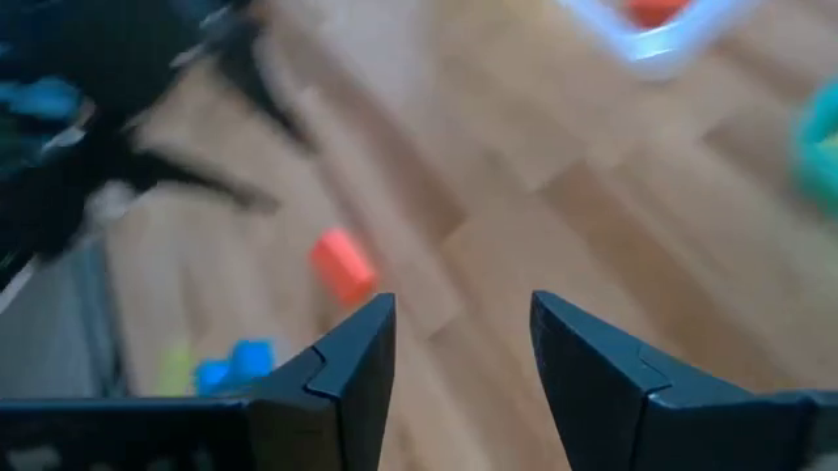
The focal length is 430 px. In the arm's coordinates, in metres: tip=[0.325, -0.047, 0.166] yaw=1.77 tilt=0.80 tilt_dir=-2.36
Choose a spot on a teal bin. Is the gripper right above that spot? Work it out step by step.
Teal bin: pixel (816, 164)
Going straight down, the gripper lands at: (589, 339)
Gap right in the image ≈ 0.113 m
Gap up in the image ≈ 0.072 m
Image right, in the arm's axes = (cos(yaw), sin(yaw)) = (cos(1.77), sin(1.77)) = (-0.198, 0.980)
Image up, in the arm's axes = (-sin(yaw), cos(yaw)) = (-0.980, -0.198)
Move = gap right × image right + gap up × image up = 0.113 × (-0.198, 0.980) + 0.072 × (-0.980, -0.198) = (-0.093, 0.096) m
Goal = tip + move = (0.325, -0.047) + (-0.093, 0.096) = (0.232, 0.049) m
Length of the move = √((-0.093)² + 0.096²) = 0.134 m
Lined up (within 0.02 m)? 0.134 ≥ 0.02, so no
